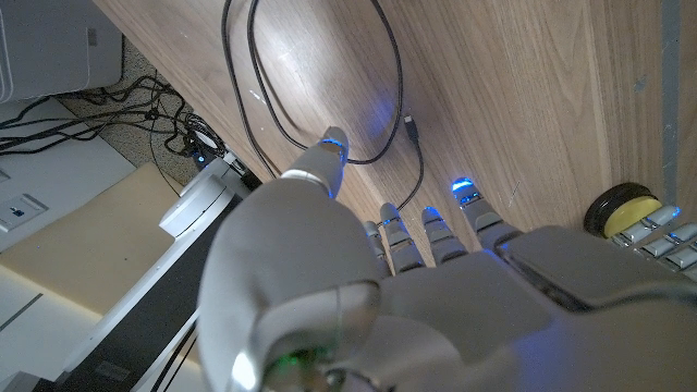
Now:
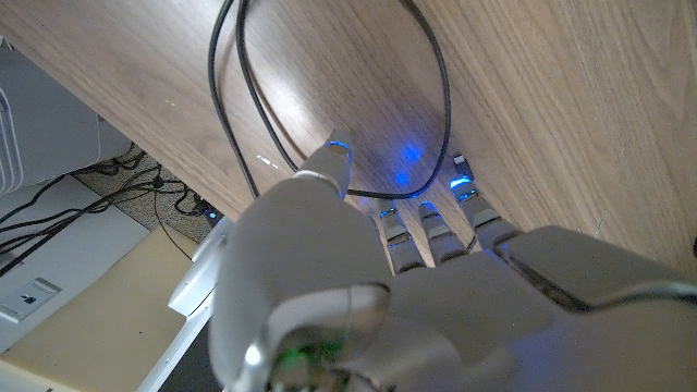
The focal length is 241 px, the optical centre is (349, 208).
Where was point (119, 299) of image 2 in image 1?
[105, 226]
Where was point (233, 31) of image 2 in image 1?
out of view
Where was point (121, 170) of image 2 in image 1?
[109, 101]
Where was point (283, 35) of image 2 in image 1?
out of view
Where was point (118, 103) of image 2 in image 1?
[141, 28]
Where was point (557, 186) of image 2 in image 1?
[483, 154]
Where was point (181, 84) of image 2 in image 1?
[193, 20]
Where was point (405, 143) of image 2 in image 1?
[368, 99]
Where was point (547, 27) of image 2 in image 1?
[482, 23]
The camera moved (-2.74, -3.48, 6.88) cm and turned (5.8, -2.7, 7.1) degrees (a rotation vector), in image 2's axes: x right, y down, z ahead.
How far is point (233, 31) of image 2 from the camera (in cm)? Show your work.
In image 1: out of view, so can't triangulate
Depth ~ 17.1 cm
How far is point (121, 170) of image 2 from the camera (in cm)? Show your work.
In image 1: (109, 101)
Lens distortion: small, but non-square pixels can throw off triangulation
Depth ~ 103.8 cm
